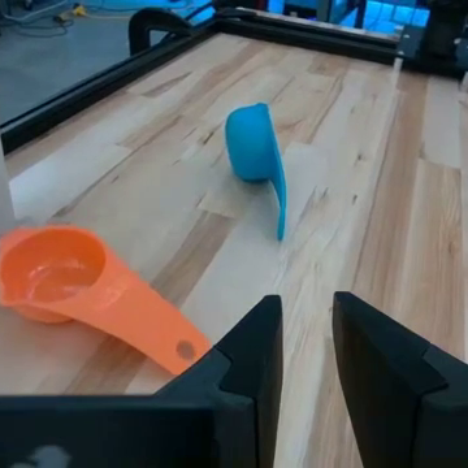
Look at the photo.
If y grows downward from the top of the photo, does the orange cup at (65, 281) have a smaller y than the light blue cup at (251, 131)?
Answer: no
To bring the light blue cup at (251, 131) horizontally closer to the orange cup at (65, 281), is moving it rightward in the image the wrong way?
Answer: yes
